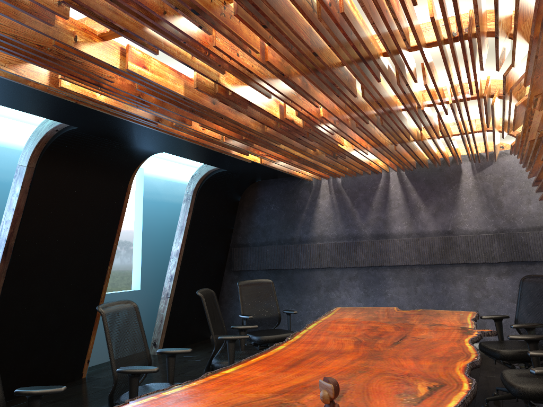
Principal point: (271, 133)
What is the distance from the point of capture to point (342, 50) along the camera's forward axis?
348cm

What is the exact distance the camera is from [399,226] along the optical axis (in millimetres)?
8227

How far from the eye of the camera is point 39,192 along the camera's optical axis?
5.53 m

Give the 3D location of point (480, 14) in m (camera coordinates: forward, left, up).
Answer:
(2.98, -1.34, 0.77)

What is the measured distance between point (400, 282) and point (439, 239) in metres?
1.00

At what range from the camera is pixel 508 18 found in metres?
3.15

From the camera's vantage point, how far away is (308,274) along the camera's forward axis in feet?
28.7

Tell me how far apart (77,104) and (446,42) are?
11.2ft

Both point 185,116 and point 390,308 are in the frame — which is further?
point 390,308

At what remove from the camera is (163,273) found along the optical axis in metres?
9.06

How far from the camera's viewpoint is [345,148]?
6.49 meters

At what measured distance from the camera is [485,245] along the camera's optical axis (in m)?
7.56

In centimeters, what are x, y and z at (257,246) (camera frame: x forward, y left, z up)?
(932, 28, -226)

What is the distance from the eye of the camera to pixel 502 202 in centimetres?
760

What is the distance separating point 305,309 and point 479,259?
3.18m

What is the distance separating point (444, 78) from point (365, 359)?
3.71m

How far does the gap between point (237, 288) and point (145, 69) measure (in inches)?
265

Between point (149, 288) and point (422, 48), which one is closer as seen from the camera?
point (422, 48)

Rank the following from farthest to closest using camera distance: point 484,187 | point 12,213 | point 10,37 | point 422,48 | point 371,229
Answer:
1. point 371,229
2. point 484,187
3. point 12,213
4. point 422,48
5. point 10,37

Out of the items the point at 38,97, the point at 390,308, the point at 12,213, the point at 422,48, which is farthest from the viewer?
the point at 390,308

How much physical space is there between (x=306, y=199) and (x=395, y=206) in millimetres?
1706

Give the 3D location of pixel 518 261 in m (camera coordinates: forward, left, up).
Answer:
(7.31, -3.89, -2.01)

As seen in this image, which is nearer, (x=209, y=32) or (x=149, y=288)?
(x=209, y=32)
